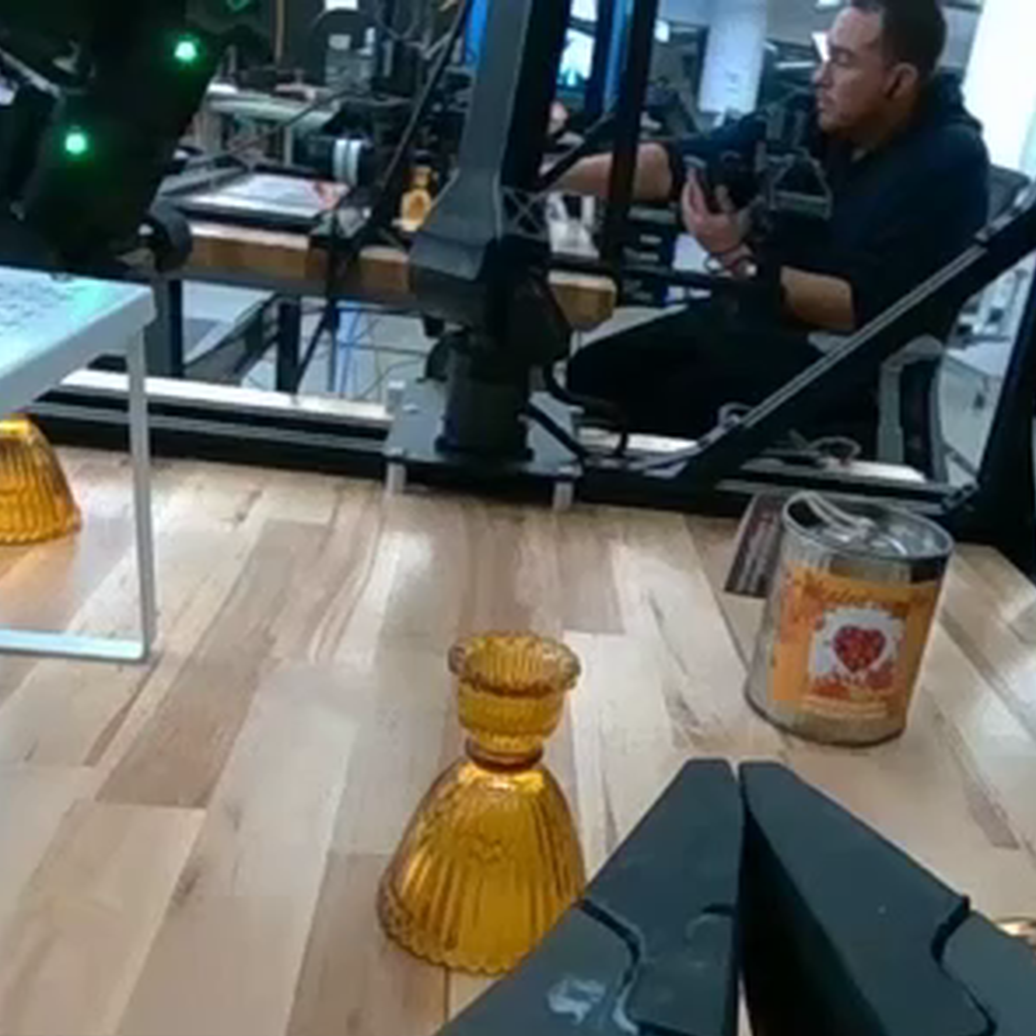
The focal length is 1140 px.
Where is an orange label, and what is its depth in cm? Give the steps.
Position in the image: (855, 624)
Opposite edges: (778, 639), (921, 653)
Apparent size = √((921 - 778)² + (653 - 639)²) = 144 px
Actual size ≈ 6.3 cm
Distance = focal length · actual size / apparent size = 1140 · 6.3 / 144 = 49.9 cm
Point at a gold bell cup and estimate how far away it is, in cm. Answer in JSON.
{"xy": [8, 495], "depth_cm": 57.8}
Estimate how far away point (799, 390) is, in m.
0.76
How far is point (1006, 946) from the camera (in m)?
0.07
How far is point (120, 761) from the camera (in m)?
0.42
